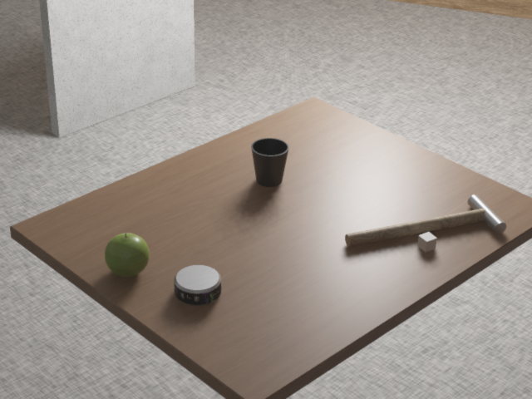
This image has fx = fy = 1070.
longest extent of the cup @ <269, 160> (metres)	0.11
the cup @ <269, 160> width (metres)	0.07
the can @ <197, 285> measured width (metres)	0.08
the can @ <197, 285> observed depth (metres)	1.91
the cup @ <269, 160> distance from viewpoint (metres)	2.22
